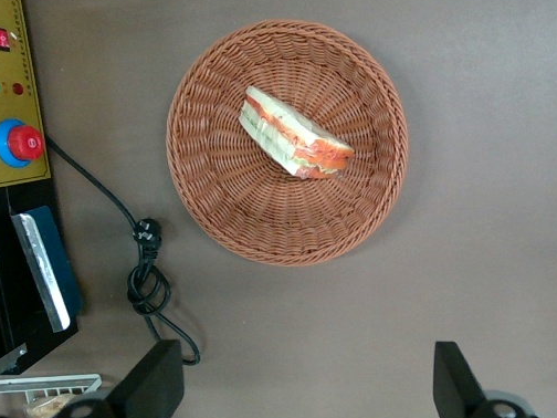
Query: How much more forward travel do the fingers need to be level with the basket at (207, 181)?
A: 41cm
B: 28cm
Result: A
Query: In this image, how far are the gripper's fingertips from the sandwich?
A: 20cm
B: 12cm
C: 32cm
D: 51cm
Result: C
Query: Where does the basket sit laterally compared with the fingertips?
A: left by 16cm
B: right by 16cm
Result: A
Query: Need the vertical delta between the gripper's pointing axis and the basket in gripper coordinates.
A: up by 2cm
B: down by 2cm
Result: A
